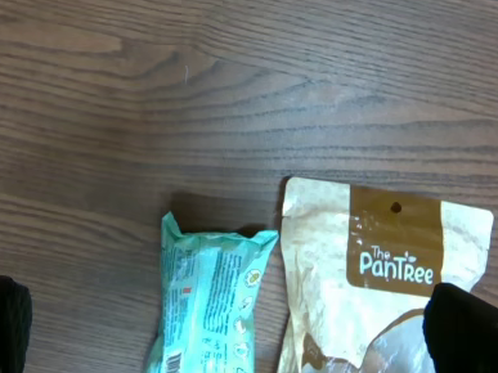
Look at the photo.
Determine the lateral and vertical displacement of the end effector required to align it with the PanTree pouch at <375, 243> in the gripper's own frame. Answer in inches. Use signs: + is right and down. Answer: (+3.9, +4.0)
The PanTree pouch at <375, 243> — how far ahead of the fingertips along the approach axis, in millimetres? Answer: 150
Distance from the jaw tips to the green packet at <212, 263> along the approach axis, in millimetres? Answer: 139
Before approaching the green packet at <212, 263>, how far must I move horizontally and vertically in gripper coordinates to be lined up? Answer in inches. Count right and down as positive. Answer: (-0.3, +4.2)
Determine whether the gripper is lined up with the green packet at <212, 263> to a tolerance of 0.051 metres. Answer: No
